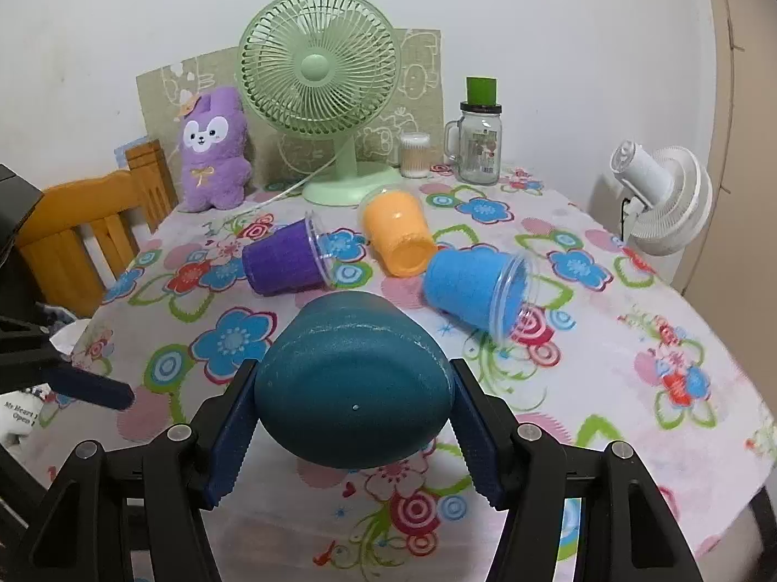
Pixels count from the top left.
Input: If the camera panned right, would the purple plush toy's distance from the centre of the view grow?
A) no B) yes
Output: B
Input: In a left-right flipped copy of this picture, which side would the blue cup located at <477, 290> be on relative to the green fan, right or left?
A) left B) right
Output: A
Input: Adding atmospheric haze in post, where far objects fade toward gray, which of the purple plush toy or the dark teal cup located at <353, 386> would keep more of its original color?
A) the purple plush toy B) the dark teal cup
Output: B
Input: If the photo were flipped upside down, which of the dark teal cup located at <353, 386> or the orange cup located at <398, 232> would end up nearer the top edge?
A) the dark teal cup B) the orange cup
Output: A
Input: If the gripper were directly over the blue cup located at <477, 290> but should be over the green fan, which way should it shift to correct the error, left or right?
A) left B) right
Output: A
Input: Which way should the camera pan to bring the purple plush toy to the middle of the frame: left or right?
A) left B) right
Output: A
